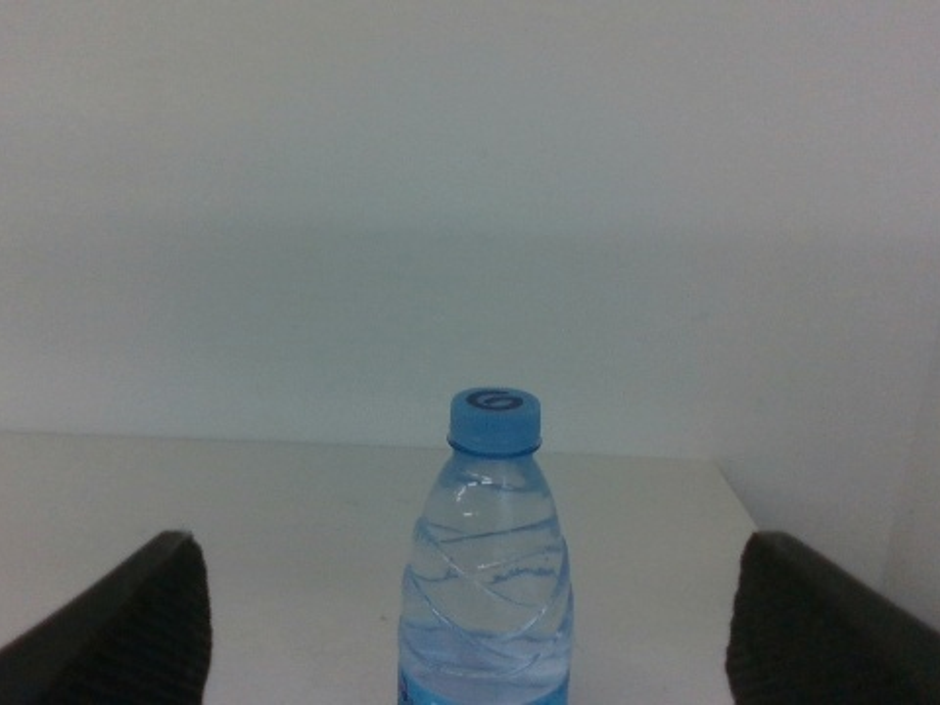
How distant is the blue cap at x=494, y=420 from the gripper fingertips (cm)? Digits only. 18.1
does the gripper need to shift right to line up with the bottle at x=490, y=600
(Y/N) Y.
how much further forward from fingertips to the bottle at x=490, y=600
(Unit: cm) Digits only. 15.2
